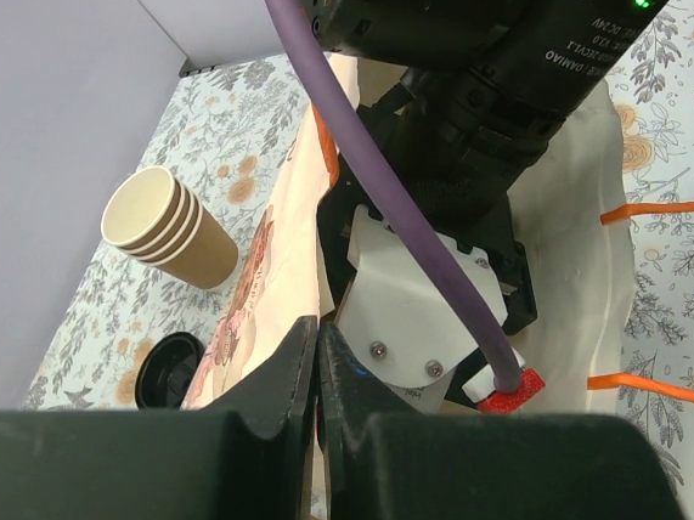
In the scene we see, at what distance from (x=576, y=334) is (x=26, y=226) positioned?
65.0 cm

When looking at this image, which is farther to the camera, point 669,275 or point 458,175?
point 669,275

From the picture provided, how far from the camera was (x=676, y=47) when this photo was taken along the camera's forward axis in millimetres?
436

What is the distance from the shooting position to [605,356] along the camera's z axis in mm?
196

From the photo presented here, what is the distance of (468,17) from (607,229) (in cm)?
13.2

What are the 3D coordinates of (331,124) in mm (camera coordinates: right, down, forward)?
(-4, -30, 105)

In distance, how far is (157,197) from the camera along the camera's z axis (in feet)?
1.42

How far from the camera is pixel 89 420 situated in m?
0.03

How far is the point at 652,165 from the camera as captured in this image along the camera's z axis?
39.3 centimetres

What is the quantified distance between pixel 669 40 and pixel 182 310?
21.43 inches

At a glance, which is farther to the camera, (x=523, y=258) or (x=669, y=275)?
(x=669, y=275)

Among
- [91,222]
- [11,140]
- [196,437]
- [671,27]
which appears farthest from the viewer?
[91,222]

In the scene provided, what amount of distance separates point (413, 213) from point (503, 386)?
0.201ft

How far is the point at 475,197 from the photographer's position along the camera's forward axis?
195mm

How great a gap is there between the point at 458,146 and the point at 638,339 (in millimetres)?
245

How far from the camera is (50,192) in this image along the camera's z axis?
62.3 cm

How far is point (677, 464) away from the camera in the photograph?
0.29m

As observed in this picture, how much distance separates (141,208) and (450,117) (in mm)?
346

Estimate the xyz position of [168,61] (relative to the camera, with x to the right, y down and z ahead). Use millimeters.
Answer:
(-301, -334, 791)

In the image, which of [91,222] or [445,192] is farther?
[91,222]

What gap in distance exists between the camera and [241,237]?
0.55 m

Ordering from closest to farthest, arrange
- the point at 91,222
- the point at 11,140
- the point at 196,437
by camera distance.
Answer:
the point at 196,437 < the point at 11,140 < the point at 91,222

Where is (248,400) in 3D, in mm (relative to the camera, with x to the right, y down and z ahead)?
(-17, 24, 81)
